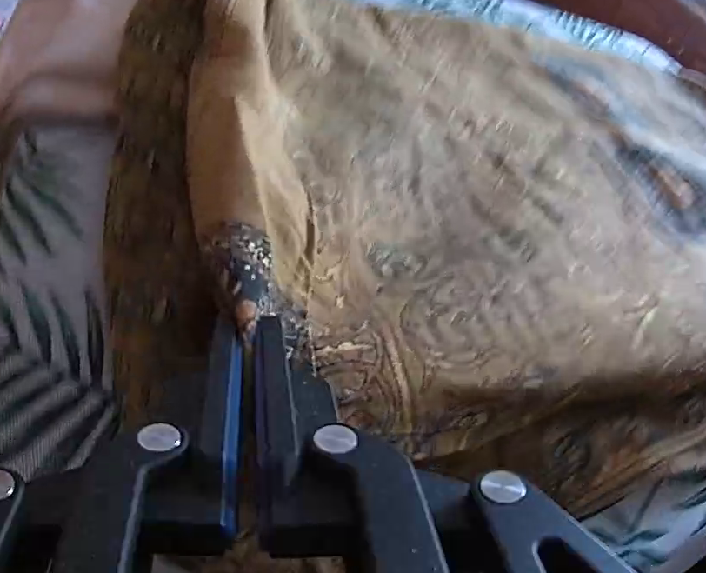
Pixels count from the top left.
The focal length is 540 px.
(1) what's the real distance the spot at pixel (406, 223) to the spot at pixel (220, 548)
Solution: 154 millimetres.
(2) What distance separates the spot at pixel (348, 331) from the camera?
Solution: 163 millimetres.
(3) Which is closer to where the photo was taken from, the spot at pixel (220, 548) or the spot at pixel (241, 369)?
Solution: The spot at pixel (220, 548).
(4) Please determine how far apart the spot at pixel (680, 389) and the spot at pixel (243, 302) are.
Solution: 181 millimetres.
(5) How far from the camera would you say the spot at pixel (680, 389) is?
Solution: 190 millimetres.
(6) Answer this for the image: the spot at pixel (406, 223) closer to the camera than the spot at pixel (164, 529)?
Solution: No.
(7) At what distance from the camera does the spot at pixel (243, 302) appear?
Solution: 119 millimetres.
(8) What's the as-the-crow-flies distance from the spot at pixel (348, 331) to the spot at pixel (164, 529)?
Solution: 101 millimetres.
